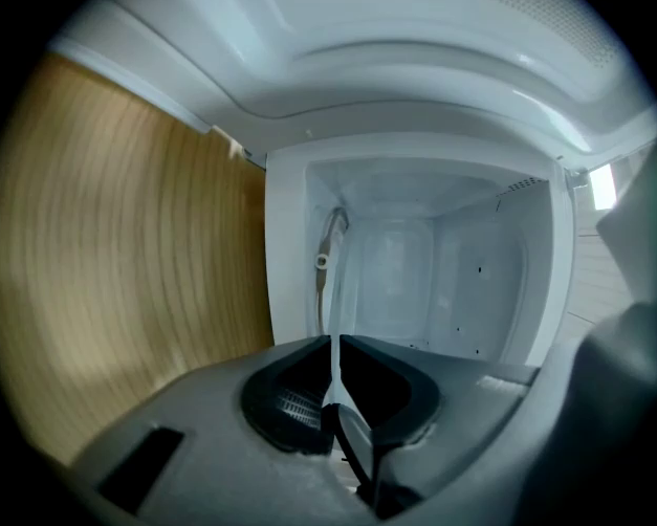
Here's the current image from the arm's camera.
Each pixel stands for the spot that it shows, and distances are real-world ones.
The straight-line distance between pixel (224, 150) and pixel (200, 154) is 1.9 centimeters.
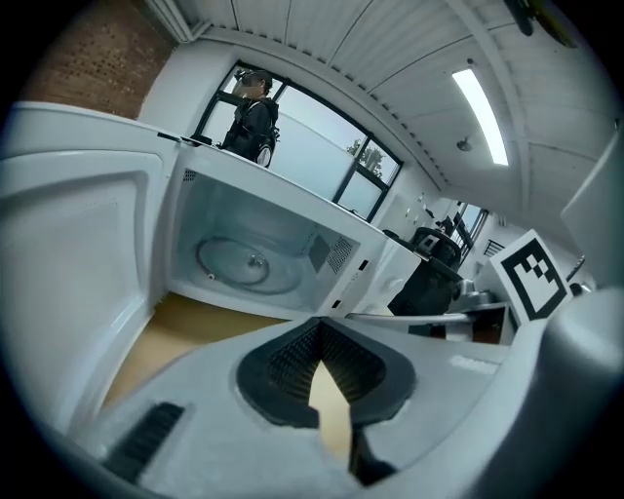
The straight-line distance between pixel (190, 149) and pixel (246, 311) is 25.8 centimeters.
